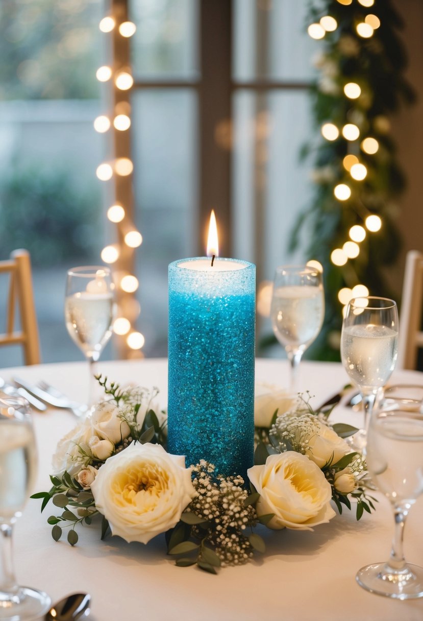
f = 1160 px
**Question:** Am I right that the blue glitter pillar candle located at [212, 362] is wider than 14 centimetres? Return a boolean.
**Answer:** false

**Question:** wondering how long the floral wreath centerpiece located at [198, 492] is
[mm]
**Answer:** 298 millimetres

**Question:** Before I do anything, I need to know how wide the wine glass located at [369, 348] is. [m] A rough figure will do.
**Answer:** 0.06 metres

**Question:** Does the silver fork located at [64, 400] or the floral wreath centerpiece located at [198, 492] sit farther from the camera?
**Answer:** the silver fork

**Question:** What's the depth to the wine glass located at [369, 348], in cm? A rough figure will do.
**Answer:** 119 centimetres

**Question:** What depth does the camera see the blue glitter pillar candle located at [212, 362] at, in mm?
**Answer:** 1059 millimetres

